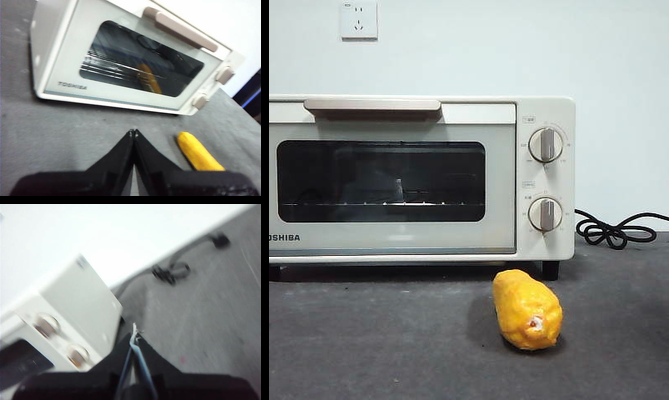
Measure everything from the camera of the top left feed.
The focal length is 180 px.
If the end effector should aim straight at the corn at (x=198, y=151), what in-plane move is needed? 121mm right, 144mm down
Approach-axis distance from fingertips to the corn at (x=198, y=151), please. 186mm
